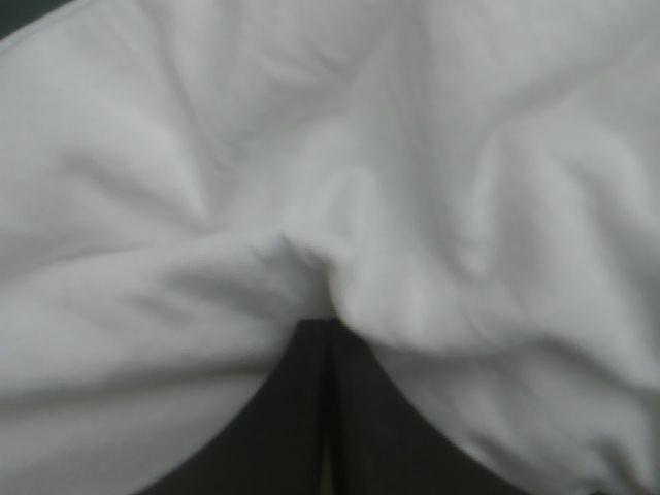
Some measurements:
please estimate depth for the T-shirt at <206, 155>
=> approx. 0.121m
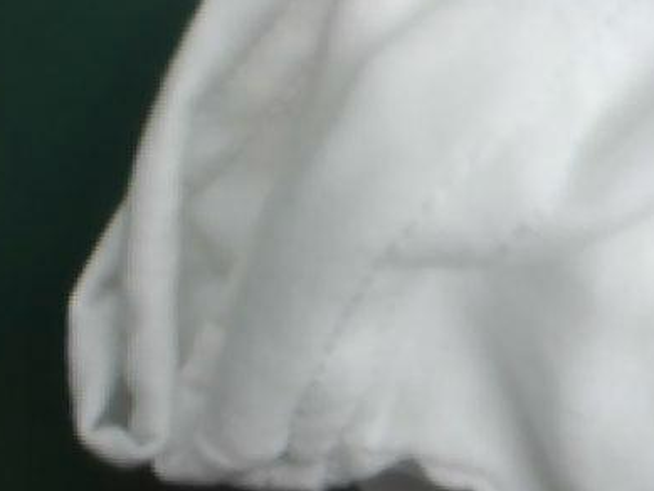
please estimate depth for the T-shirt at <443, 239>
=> approx. 0.094m
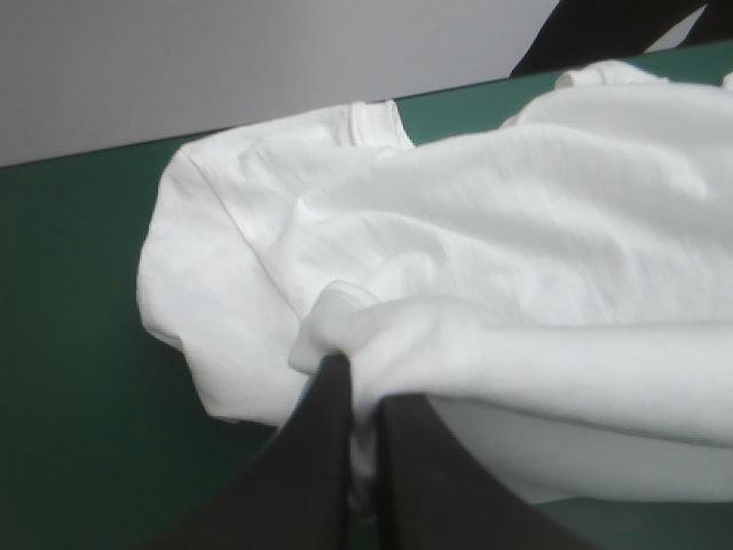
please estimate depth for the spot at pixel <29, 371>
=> approx. 0.303m
